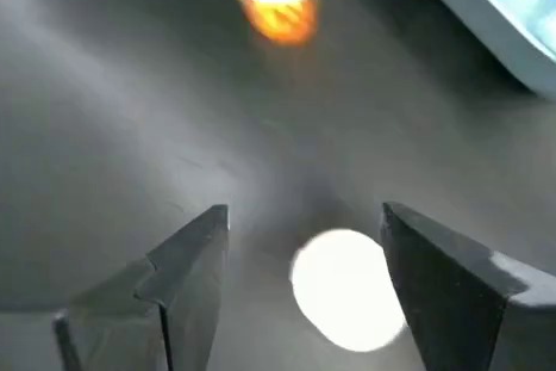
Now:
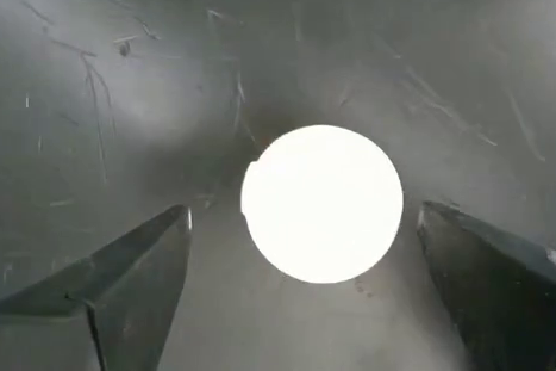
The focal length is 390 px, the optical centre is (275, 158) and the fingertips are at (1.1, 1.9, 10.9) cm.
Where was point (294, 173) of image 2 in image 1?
[332, 259]
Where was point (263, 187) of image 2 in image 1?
[308, 264]
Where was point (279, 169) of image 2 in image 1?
[322, 255]
